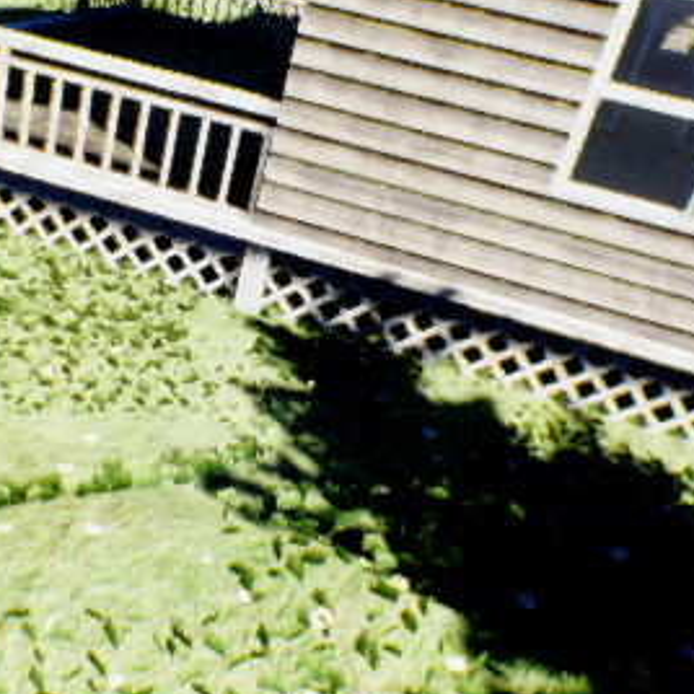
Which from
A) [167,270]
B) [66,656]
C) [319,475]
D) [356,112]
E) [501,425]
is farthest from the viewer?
[167,270]

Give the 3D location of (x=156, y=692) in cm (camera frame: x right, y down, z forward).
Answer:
(-69, 120, 298)

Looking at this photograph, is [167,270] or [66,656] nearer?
[66,656]

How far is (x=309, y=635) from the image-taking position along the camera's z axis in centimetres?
334

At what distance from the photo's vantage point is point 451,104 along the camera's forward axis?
6.11 meters

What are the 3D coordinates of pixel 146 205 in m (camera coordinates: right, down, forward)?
(-1.68, -1.18, 6.61)

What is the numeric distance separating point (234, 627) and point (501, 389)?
418 cm

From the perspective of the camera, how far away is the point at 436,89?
607cm

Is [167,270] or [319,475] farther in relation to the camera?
[167,270]

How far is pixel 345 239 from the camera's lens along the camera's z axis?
666 cm

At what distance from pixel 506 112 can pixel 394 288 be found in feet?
5.40

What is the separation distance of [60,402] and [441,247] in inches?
123

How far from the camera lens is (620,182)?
1200cm

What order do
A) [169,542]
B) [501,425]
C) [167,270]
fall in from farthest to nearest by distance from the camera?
[167,270] → [501,425] → [169,542]

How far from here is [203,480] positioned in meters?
5.00

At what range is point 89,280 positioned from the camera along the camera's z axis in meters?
6.66

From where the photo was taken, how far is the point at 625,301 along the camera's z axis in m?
6.64

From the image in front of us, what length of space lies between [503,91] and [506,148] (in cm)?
42

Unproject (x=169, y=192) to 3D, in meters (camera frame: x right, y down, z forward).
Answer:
(-1.51, -1.31, 6.71)

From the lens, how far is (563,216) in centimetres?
640

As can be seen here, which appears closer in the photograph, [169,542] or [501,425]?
[169,542]

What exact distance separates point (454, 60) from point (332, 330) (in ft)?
8.05

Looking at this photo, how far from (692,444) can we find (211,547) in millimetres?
4804
